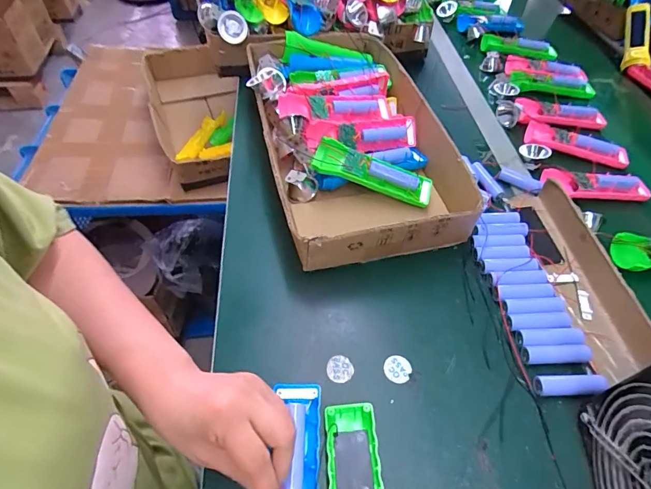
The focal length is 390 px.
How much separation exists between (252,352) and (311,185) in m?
0.231

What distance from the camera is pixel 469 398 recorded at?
36.7cm

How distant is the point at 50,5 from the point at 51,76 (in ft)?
1.315

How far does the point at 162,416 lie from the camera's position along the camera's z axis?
0.904 feet

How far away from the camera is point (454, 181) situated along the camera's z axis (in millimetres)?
495

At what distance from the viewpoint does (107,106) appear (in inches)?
37.42

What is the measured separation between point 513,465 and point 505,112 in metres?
0.530

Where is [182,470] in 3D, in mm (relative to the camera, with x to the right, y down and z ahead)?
(-142, 226, 404)

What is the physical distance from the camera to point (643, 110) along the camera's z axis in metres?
0.758

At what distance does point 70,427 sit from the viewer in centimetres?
20.1

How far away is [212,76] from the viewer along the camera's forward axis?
994 mm

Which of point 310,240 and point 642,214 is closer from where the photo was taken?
point 310,240

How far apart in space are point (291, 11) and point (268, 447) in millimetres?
661

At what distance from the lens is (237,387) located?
27.9 centimetres

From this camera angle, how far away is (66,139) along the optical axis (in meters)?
0.880

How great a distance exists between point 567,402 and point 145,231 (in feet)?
3.550

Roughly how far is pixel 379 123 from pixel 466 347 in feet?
1.049

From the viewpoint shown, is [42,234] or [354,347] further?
[354,347]

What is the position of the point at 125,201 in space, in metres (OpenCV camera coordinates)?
(-0.372, -0.081, 0.768)

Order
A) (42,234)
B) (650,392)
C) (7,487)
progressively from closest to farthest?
(7,487)
(650,392)
(42,234)

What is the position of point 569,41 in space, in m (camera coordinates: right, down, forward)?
(0.626, -0.520, 0.974)

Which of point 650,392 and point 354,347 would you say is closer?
point 650,392

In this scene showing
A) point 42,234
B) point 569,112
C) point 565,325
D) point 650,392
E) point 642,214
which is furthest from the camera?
point 569,112
